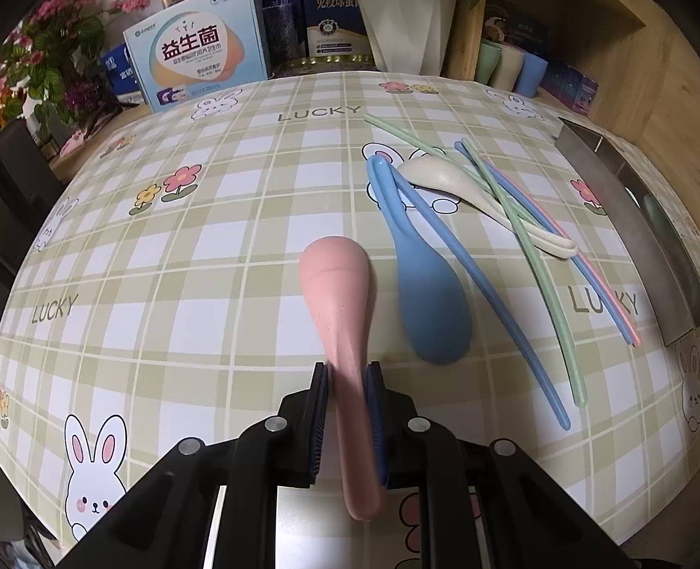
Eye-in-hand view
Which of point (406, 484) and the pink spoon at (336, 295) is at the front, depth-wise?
point (406, 484)

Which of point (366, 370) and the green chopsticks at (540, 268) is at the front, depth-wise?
point (366, 370)

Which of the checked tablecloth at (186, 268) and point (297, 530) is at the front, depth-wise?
point (297, 530)

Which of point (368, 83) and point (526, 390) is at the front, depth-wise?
point (526, 390)

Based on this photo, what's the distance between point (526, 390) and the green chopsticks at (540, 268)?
80 millimeters

